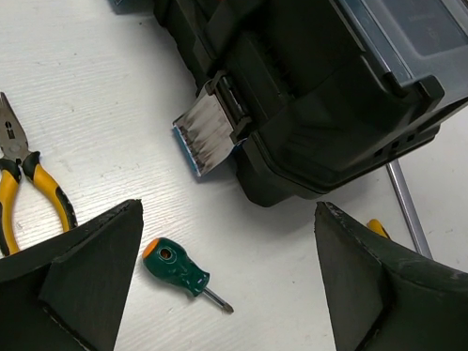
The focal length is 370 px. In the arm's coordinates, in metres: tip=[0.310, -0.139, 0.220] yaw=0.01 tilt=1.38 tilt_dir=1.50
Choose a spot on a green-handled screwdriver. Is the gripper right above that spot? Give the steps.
Green-handled screwdriver: pixel (166, 260)
Spot straight below the gripper: (142, 286)
Gap right in the picture ≈ 0.013 m
Gap up in the picture ≈ 0.017 m
Picture right, in the arm's axes = (cos(yaw), sin(yaw)) = (cos(0.01), sin(0.01)) = (1.000, 0.010)
Picture up, in the arm's axes = (-sin(yaw), cos(yaw)) = (-0.010, 1.000)
Move = gap right × picture right + gap up × picture up = 0.013 × (1.000, 0.010) + 0.017 × (-0.010, 1.000) = (0.013, 0.017) m
New position = tip + move = (0.310, -0.139) + (0.013, 0.017) = (0.323, -0.122) m
Length of the move = √(0.013² + 0.017²) = 0.021 m
Lined up (within 0.02 m)? 0.021 ≥ 0.02, so no
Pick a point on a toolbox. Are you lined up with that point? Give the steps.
Toolbox: pixel (334, 49)
Spot straight below the gripper: (142, 286)
Gap right in the picture ≈ 0.076 m
Gap up in the picture ≈ 0.125 m
Picture right, in the arm's axes = (cos(yaw), sin(yaw)) = (cos(0.01), sin(0.01)) = (1.000, 0.010)
Picture up, in the arm's axes = (-sin(yaw), cos(yaw)) = (-0.010, 1.000)
Move = gap right × picture right + gap up × picture up = 0.076 × (1.000, 0.010) + 0.125 × (-0.010, 1.000) = (0.075, 0.126) m
New position = tip + move = (0.310, -0.139) + (0.075, 0.126) = (0.385, -0.013) m
Length of the move = √(0.075² + 0.126²) = 0.147 m
Lined up (within 0.02 m)? 0.147 ≥ 0.02, so no
